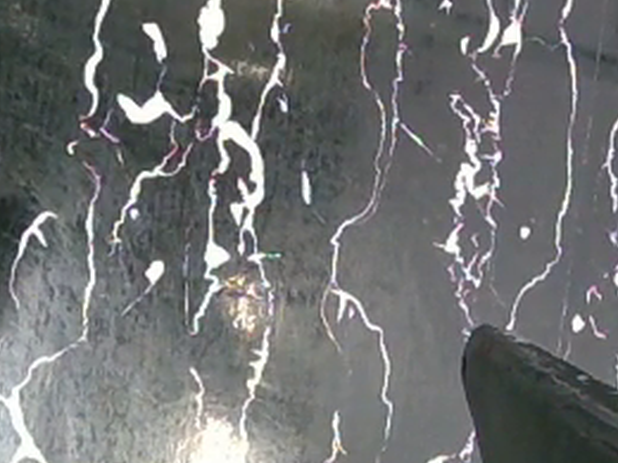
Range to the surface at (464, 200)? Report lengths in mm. 345 mm.
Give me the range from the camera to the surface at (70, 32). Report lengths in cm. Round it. 26 cm.
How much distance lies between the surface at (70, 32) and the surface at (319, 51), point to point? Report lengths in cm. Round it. 9 cm.
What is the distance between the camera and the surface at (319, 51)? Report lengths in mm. 304 mm.
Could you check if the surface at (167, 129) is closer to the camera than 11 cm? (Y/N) N.
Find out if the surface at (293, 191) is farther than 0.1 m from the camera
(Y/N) Y.
